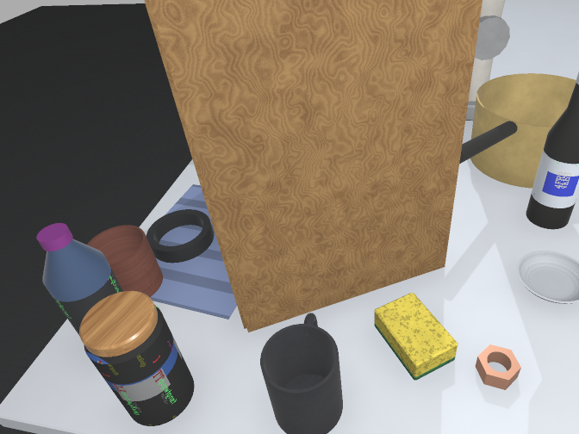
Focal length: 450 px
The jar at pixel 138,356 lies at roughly 0.42 meters from the camera.
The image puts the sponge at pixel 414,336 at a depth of 0.50 meters.
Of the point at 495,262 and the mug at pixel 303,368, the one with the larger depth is the point at 495,262.
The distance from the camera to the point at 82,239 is 2.08 meters.
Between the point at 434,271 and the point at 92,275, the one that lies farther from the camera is the point at 434,271.
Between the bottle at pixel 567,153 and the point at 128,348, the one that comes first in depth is the point at 128,348.
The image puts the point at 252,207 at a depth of 0.46 meters.
